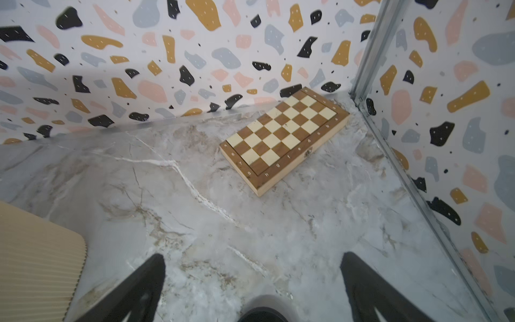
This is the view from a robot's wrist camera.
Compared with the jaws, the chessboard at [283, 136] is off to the right.
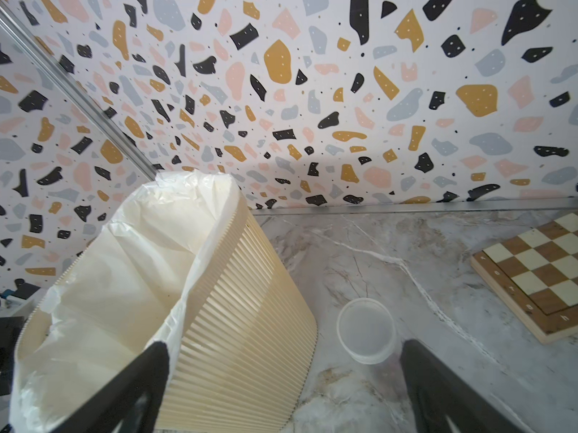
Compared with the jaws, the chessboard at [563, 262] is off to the right.
